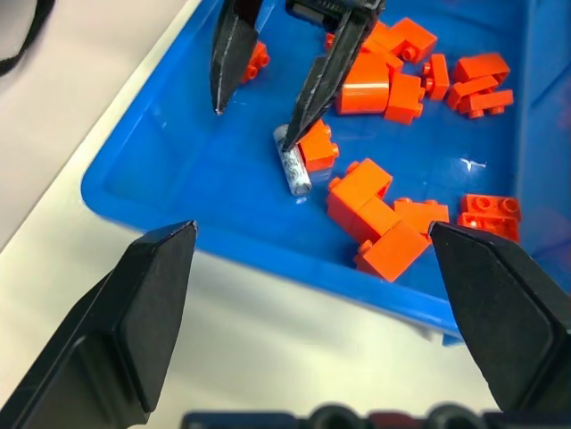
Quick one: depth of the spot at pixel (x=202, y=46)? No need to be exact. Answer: Depth: 21cm.
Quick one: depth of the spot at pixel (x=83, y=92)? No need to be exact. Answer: Depth: 26cm.
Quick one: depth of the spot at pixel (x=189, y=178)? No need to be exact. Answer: Depth: 22cm.
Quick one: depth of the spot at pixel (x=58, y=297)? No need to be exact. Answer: Depth: 20cm.
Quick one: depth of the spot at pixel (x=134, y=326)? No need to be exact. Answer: Depth: 6cm.
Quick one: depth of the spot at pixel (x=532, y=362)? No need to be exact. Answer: Depth: 6cm.
